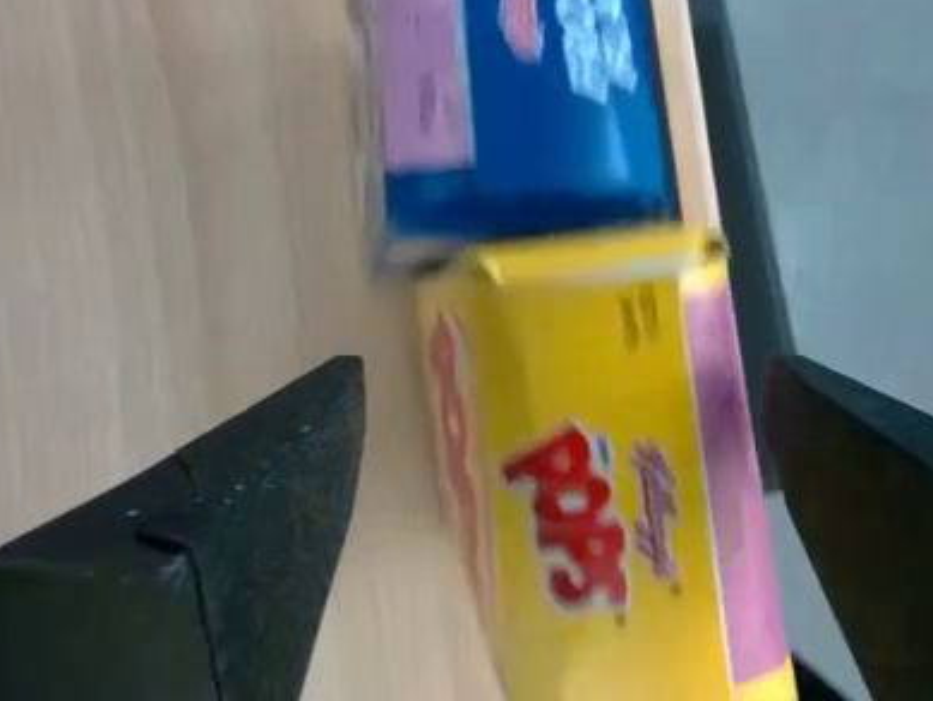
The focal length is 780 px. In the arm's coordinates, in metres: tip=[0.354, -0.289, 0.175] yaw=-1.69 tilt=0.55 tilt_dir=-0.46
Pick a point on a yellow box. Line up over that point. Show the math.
Yellow box: at (576, 325)
Where the gripper would land: (589, 396)
Offset right in the picture ≈ -0.003 m
Offset up in the picture ≈ 0.010 m
Picture right, in the arm's axes = (cos(yaw), sin(yaw)) = (cos(-1.69), sin(-1.69)) = (-0.119, -0.993)
Picture up, in the arm's axes = (-sin(yaw), cos(yaw)) = (0.993, -0.119)
Move = offset right · picture right + offset up · picture up = -0.003 · (-0.119, -0.993) + 0.010 · (0.993, -0.119) = (0.010, 0.002) m
Target = tip + move = (0.354, -0.289) + (0.010, 0.002) = (0.364, -0.287) m
Distance to move = √(0.010² + 0.002²) = 0.010 m
Already lined up (within 0.02 m)? 0.010 < 0.02, so yes
